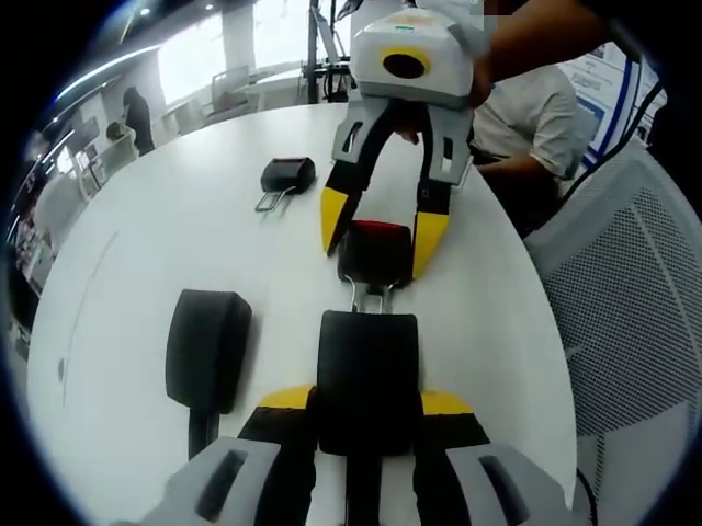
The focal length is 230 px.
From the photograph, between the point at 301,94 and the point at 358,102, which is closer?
the point at 358,102

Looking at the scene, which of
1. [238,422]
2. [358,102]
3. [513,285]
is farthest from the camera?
[513,285]

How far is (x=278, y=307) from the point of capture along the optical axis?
154 millimetres

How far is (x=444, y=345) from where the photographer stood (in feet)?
0.464

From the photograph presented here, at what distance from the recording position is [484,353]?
0.452 feet

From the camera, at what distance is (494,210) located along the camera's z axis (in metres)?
0.225

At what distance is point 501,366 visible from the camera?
132mm

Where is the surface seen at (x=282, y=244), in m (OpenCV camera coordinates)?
(-0.066, -0.030, 0.185)

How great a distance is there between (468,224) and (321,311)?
16.4 cm

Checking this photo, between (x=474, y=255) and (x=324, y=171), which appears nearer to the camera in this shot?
(x=474, y=255)

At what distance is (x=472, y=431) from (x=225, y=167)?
393mm

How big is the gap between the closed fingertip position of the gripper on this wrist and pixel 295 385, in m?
0.044

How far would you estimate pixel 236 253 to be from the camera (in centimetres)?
18.0

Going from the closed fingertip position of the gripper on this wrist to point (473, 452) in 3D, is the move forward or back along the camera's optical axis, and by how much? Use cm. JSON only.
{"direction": "back", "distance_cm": 6.2}

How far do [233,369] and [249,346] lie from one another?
0.022 metres

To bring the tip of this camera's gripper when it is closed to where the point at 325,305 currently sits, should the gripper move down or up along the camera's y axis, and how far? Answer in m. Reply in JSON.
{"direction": "up", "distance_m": 0.042}

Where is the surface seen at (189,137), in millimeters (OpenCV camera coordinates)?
(-471, -394, 410)

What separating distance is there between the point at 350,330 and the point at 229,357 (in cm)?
7.5

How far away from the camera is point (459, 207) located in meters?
0.222

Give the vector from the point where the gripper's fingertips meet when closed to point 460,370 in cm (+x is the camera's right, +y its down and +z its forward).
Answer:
(6.0, -0.1, 1.6)

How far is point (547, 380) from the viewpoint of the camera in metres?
0.122

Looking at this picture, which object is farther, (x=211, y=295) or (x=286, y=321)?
(x=286, y=321)

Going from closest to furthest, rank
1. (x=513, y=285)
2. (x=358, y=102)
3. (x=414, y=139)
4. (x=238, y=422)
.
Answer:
1. (x=238, y=422)
2. (x=358, y=102)
3. (x=513, y=285)
4. (x=414, y=139)

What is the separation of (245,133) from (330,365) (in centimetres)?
47.9

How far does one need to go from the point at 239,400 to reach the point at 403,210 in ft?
0.679

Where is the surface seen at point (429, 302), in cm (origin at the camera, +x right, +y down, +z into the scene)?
(4.8, 1.6, 15.9)

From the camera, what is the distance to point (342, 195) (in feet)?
0.525
